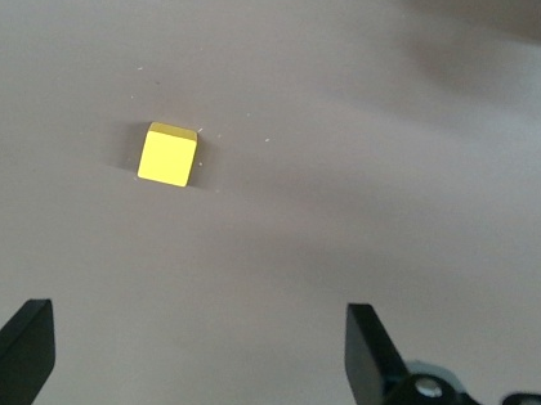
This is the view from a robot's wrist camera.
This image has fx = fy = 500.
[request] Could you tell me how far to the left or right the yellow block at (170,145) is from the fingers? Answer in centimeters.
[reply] 5.2 cm left.
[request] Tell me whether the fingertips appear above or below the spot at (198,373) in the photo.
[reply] Above.
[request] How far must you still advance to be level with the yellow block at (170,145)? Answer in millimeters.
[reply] 331 mm.
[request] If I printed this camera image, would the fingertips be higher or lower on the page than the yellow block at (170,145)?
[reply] Lower.
